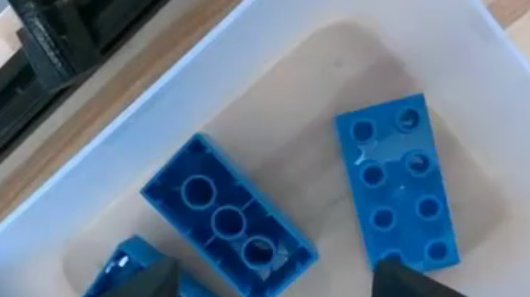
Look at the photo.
* **the small blue plastic brick located at (x=207, y=199) size along longest axis:** 6 centimetres
* **the small blue plastic brick located at (x=207, y=199) est. width:** 3 centimetres
* **sensor-to-small blue plastic brick located at (x=207, y=199) distance:** 17 centimetres
